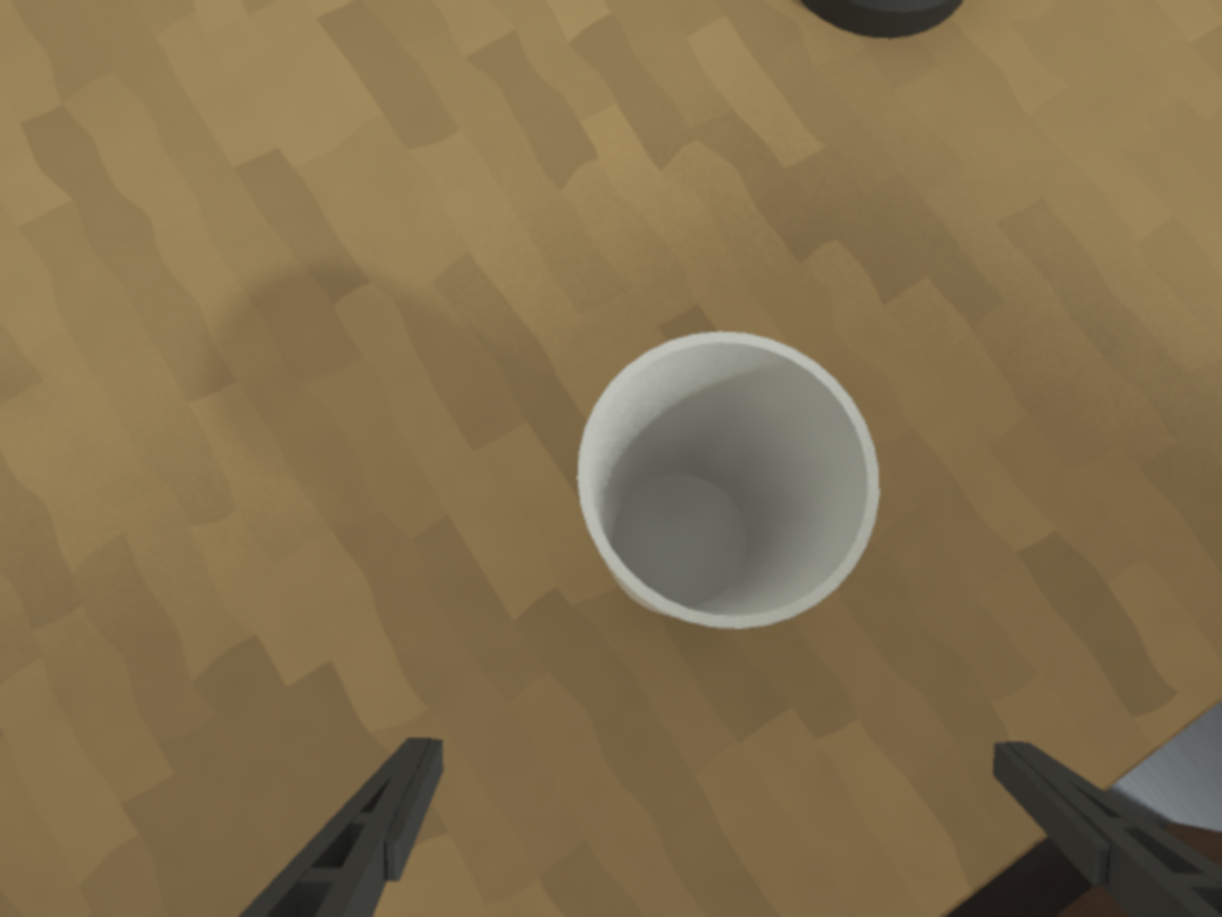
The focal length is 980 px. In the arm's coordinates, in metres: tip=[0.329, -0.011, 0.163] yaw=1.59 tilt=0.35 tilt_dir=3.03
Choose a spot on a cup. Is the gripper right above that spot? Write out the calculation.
Cup: at (728, 480)
Where the gripper would land: (627, 720)
Gap right in the image ≈ 0.036 m
Gap up in the image ≈ 0.086 m
Image right, in the arm's axes = (cos(yaw), sin(yaw)) = (cos(1.59), sin(1.59)) = (-0.019, 1.000)
Image up, in the arm's axes = (-sin(yaw), cos(yaw)) = (-1.000, -0.019)
Move = gap right * image right + gap up * image up = 0.036 * (-0.019, 1.000) + 0.086 * (-1.000, -0.019) = (-0.087, 0.034) m
Goal = tip + move = (0.329, -0.011) + (-0.087, 0.034) = (0.242, 0.023) m
Distance to move = sqrt((-0.087)^2 + 0.034^2) = 0.093 m
Lined up (within 0.02 m)? 0.093 >= 0.02, so no
